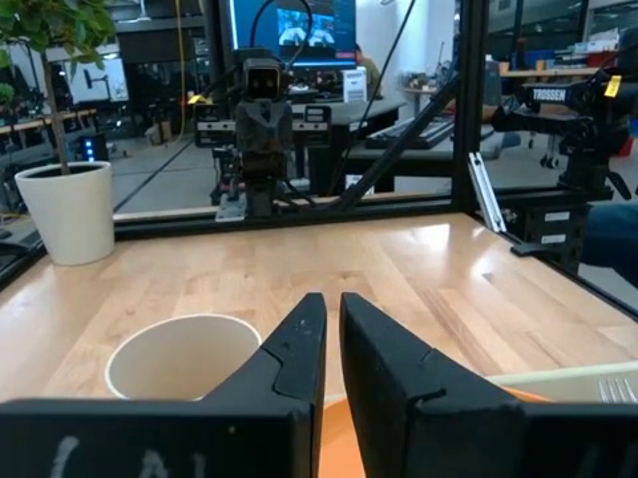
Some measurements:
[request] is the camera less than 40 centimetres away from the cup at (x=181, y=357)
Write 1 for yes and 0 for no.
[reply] 1
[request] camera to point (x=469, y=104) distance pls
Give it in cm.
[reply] 74.2
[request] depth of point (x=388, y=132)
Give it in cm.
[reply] 108.6
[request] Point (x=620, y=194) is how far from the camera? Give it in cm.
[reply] 84.3
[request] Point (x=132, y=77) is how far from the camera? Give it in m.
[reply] 5.065
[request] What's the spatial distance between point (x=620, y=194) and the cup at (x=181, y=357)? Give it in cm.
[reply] 88.7
